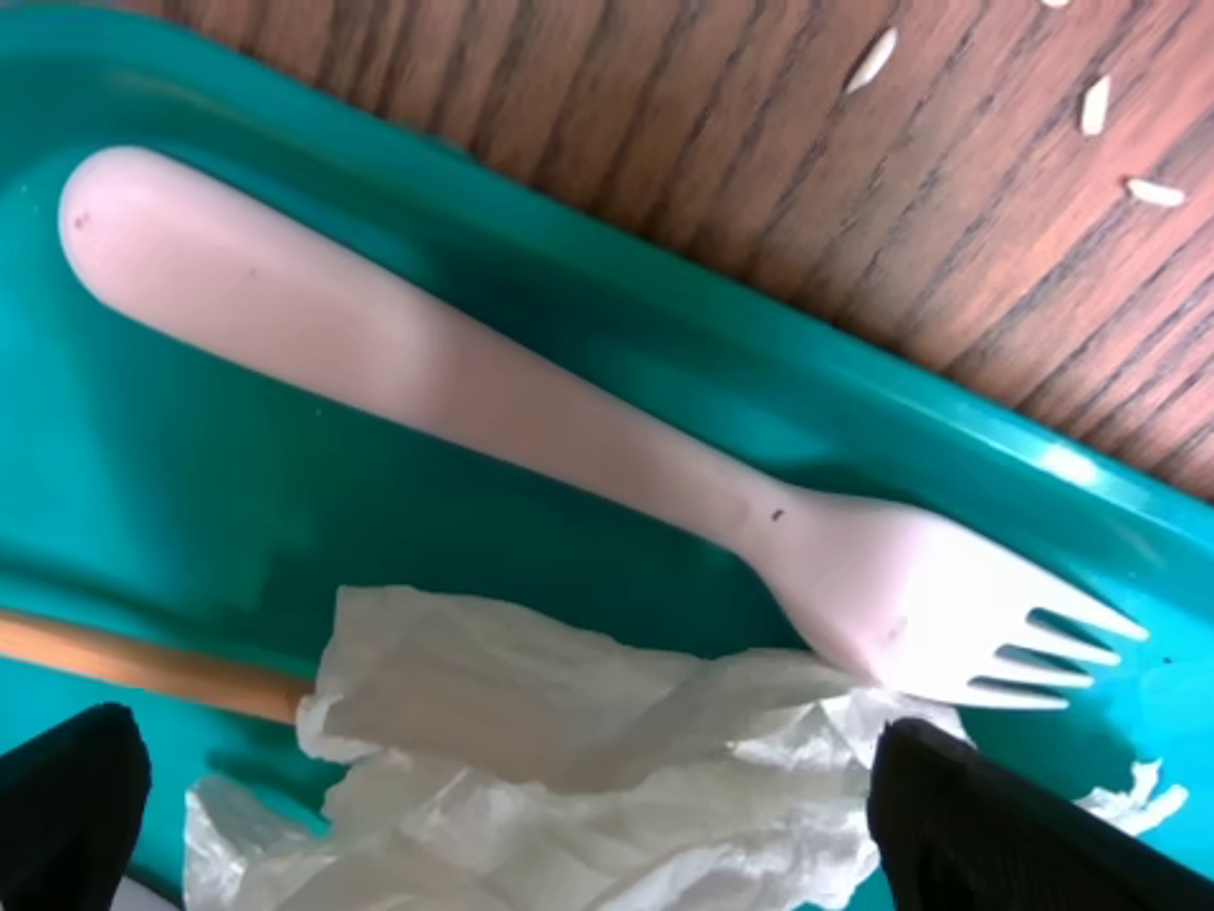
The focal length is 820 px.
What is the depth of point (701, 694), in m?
0.114
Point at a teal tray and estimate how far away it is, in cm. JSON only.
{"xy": [39, 464], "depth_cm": 13.1}
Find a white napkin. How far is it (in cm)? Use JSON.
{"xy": [600, 775], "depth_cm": 10.8}
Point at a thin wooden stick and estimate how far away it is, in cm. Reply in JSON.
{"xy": [251, 692], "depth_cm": 12.7}
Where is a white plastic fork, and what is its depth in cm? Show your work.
Location: (909, 598)
Endpoints: (67, 185), (1081, 685)
Apparent size = √((1081 − 67)² + (685 − 185)²) = 1131 px
Physical size ≈ 15.5 cm
Depth = focal length × physical size ÷ apparent size = 820 × 15.5 ÷ 1131 = 11.2 cm
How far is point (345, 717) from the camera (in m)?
0.113
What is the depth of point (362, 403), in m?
0.110
